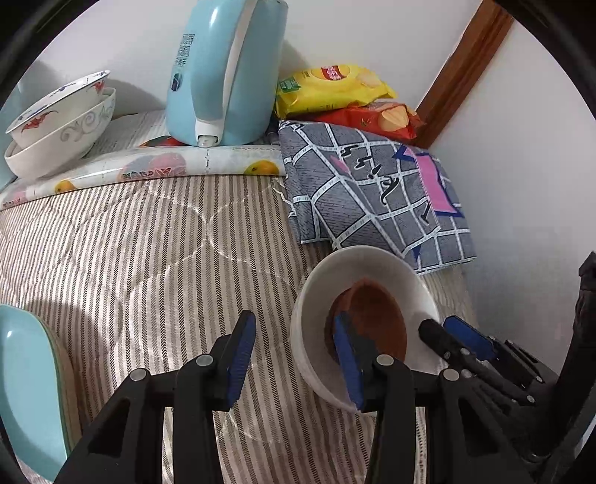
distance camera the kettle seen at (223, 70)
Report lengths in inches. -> 5.0in.
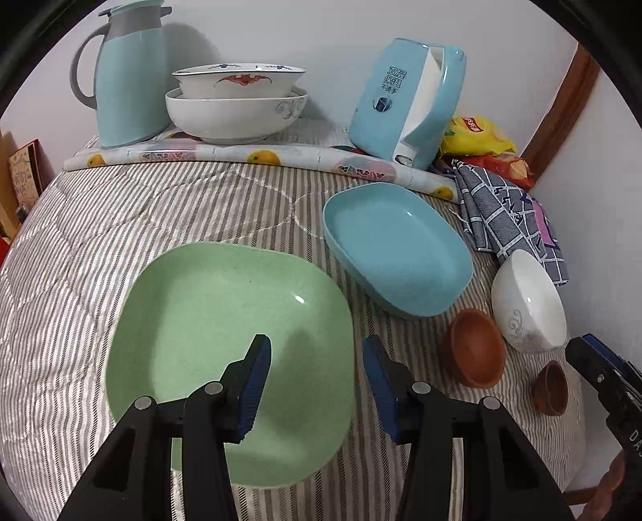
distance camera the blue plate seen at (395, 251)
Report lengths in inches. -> 9.2in.
